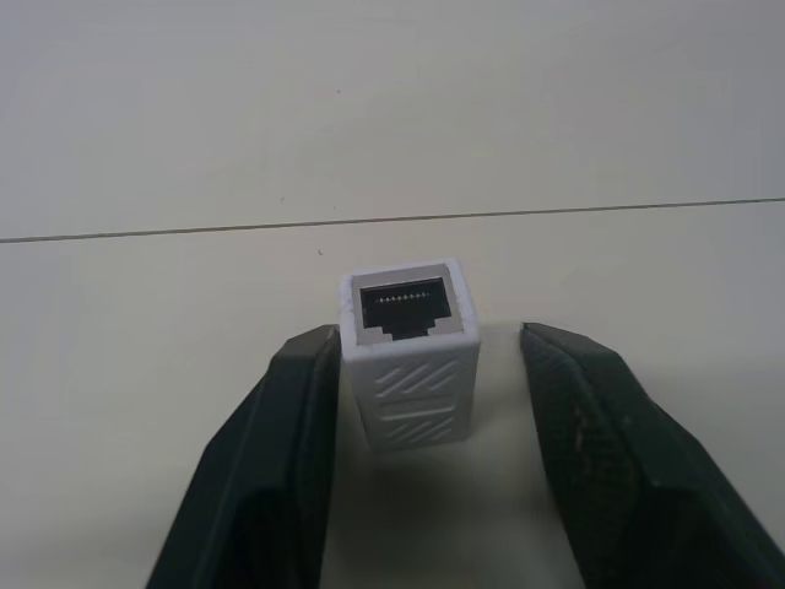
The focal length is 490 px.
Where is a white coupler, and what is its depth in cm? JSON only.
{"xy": [409, 356], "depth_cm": 7.7}
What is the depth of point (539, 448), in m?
0.090
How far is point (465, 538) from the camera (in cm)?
8.3
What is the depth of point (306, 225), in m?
0.127
